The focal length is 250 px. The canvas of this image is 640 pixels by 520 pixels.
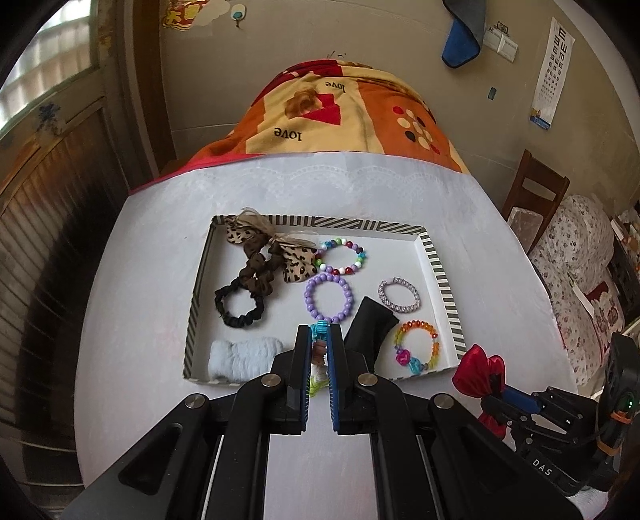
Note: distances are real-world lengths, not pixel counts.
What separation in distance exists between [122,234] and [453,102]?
945 millimetres

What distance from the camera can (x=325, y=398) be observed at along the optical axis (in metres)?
0.247

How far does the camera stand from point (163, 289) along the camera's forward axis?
292 mm

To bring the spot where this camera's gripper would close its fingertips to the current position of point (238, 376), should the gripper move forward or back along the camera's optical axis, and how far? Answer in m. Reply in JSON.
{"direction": "forward", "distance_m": 0.086}

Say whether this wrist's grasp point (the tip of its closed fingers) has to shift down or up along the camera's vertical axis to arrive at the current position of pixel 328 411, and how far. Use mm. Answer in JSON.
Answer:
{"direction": "down", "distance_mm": 123}

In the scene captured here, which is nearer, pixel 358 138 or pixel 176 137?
pixel 358 138

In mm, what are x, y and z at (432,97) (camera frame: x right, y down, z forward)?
(349, -527, 567)

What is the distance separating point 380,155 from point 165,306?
437mm

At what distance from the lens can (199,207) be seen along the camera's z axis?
0.357 meters

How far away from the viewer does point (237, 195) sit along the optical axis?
36.9 centimetres

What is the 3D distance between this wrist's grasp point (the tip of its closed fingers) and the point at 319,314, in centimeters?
17.0

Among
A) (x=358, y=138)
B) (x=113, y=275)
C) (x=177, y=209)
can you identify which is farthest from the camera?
(x=358, y=138)

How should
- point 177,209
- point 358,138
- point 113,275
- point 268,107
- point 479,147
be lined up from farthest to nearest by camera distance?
1. point 479,147
2. point 268,107
3. point 358,138
4. point 177,209
5. point 113,275

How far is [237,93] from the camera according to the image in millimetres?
535

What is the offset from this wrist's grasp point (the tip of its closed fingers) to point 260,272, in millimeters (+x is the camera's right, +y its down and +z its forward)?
(-72, -30, 163)

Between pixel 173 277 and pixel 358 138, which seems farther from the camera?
pixel 358 138

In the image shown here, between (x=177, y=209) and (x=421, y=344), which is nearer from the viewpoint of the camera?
(x=421, y=344)

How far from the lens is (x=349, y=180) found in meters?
0.399

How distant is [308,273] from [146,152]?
61.7cm

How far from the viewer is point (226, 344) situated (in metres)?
0.239

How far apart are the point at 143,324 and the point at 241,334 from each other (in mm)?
141

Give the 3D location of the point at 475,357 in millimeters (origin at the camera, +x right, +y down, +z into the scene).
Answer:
(140, 81, 180)

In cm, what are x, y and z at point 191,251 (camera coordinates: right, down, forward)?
(-19.4, -2.6, 33.4)

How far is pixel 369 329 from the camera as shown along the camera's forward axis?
0.267 meters

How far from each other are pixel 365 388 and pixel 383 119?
1.899ft

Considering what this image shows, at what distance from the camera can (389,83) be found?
0.505 m

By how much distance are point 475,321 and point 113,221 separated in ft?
2.542
